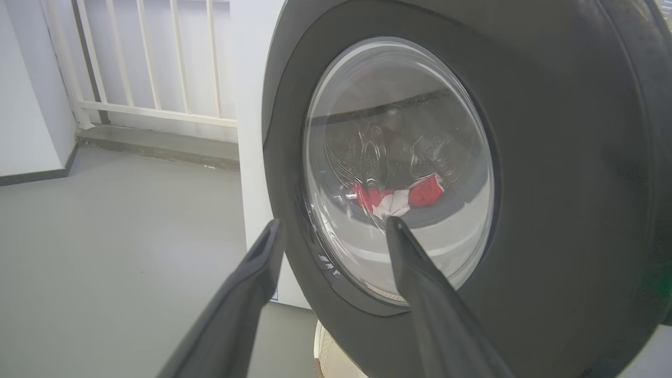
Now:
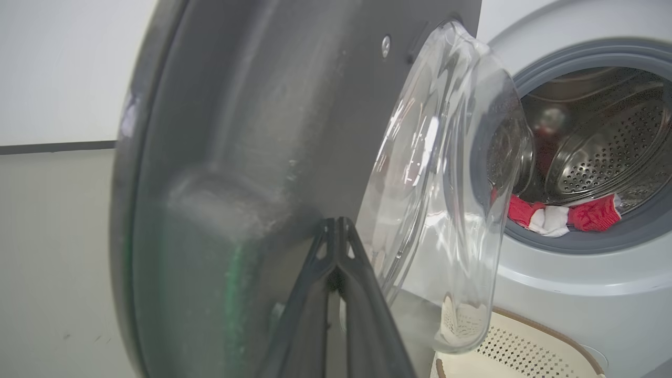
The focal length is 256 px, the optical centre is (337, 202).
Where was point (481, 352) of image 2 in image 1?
hidden
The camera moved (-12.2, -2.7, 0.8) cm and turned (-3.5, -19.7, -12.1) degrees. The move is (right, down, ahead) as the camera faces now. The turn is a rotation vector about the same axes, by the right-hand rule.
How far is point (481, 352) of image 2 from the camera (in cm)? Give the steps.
Same point in image 1: hidden, so can't triangulate
Depth ≈ 58.5 cm
